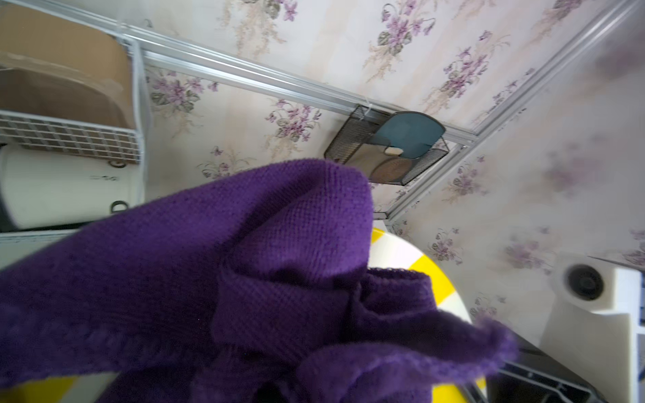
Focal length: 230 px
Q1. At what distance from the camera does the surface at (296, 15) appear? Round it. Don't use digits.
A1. Thirty-three centimetres.

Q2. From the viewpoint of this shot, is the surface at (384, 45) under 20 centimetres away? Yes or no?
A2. No.

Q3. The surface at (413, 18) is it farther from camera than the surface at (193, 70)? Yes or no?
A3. Yes.

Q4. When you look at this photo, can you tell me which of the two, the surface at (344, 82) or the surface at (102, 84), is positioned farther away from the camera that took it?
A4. The surface at (344, 82).

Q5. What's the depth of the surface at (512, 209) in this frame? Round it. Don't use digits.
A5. Sixty-five centimetres.

